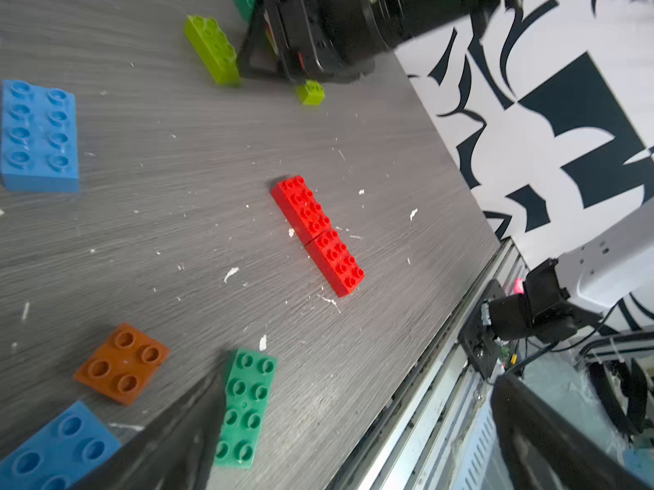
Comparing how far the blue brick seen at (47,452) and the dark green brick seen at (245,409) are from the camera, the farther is the dark green brick.
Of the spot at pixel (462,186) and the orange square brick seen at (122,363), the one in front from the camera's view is the orange square brick seen at (122,363).
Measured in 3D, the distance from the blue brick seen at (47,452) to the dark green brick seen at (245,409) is 9 cm.
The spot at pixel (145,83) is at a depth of 27 cm.
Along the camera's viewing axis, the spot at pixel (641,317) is 54 cm out.
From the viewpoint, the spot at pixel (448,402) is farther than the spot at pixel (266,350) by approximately 11 cm.
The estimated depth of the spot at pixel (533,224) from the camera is 64 cm.
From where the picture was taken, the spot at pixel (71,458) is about 15 cm away.
